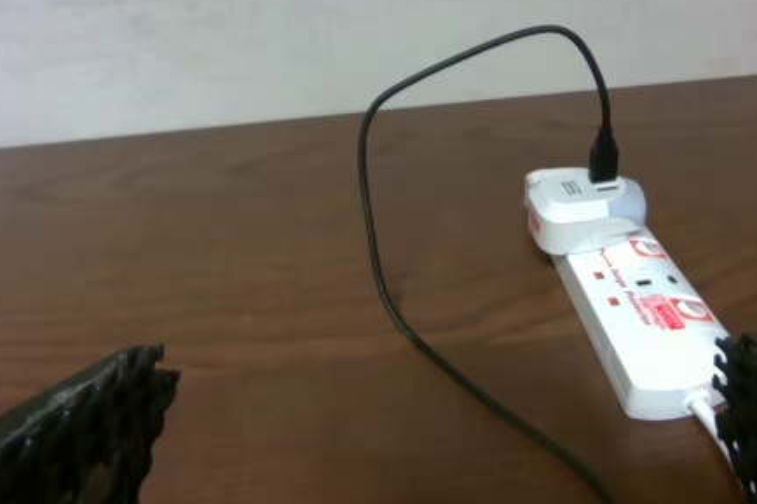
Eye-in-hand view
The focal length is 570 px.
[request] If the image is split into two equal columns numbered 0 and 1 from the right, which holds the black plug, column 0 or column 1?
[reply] column 0
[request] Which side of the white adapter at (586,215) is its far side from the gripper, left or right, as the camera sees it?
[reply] right
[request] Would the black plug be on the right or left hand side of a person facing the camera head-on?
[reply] left
